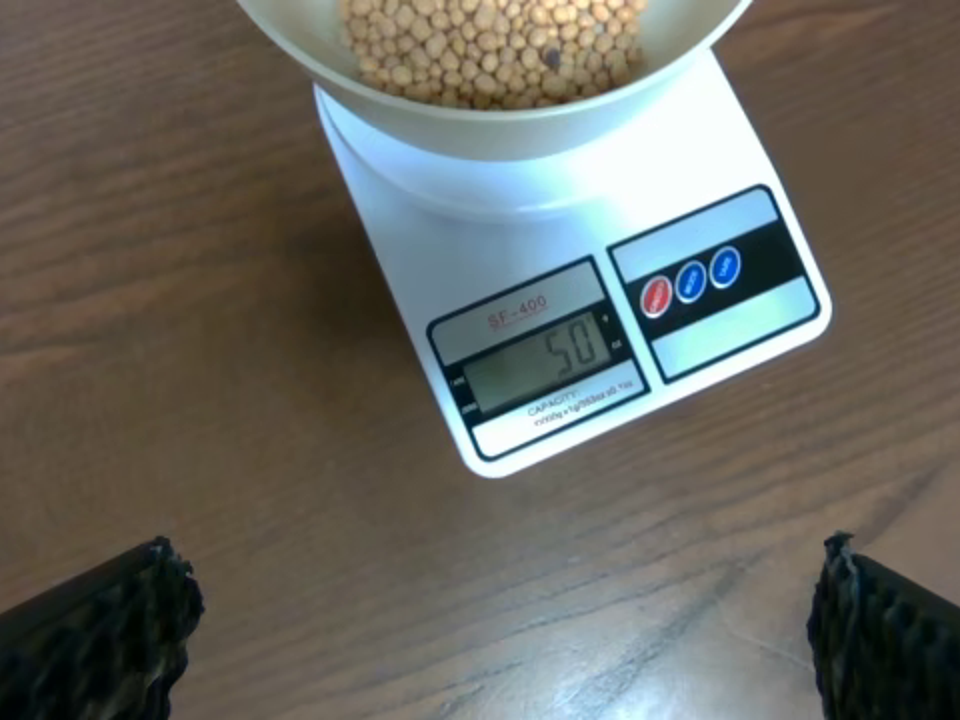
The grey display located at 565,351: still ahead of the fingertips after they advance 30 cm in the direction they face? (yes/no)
no
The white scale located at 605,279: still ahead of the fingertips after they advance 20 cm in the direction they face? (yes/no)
no
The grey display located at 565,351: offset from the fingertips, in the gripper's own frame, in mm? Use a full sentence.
The gripper should go 21 mm to the right, 31 mm down and 148 mm forward.
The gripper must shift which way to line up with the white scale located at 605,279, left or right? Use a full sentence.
The white scale located at 605,279 is positioned to the gripper's right.
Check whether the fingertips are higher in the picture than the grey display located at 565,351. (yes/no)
No.
